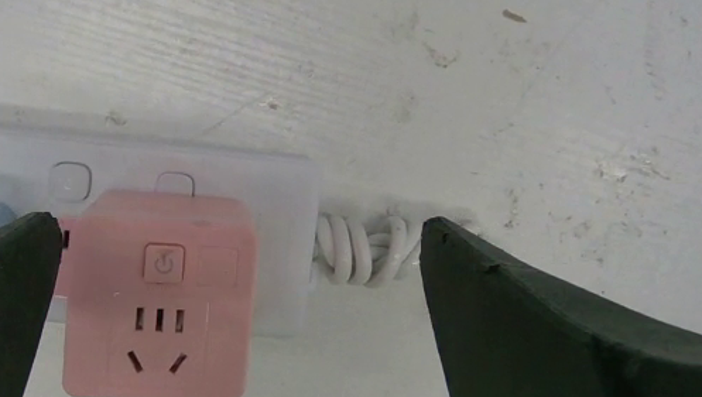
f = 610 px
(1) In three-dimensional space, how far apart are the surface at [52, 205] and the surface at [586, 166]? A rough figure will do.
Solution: about 0.25 metres
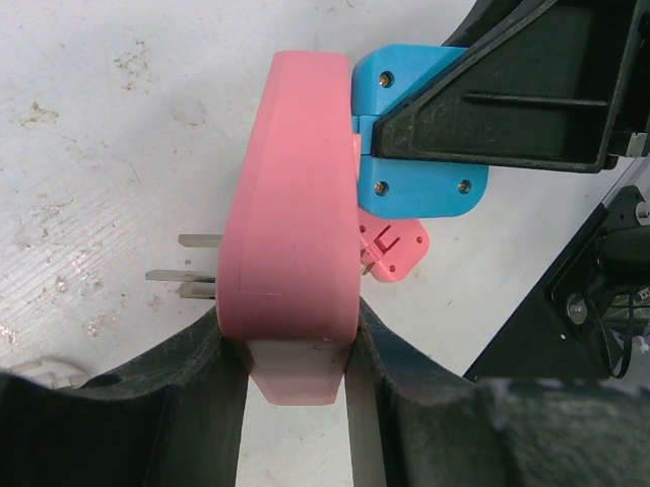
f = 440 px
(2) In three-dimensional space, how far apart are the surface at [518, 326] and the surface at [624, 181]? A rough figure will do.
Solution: about 0.25 metres
